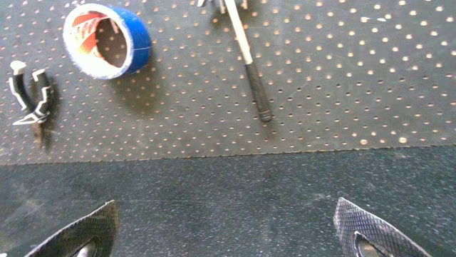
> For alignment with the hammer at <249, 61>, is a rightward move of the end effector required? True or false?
True.
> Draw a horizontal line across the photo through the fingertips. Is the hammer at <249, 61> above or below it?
Above.
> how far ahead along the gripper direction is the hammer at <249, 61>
24.7 cm.
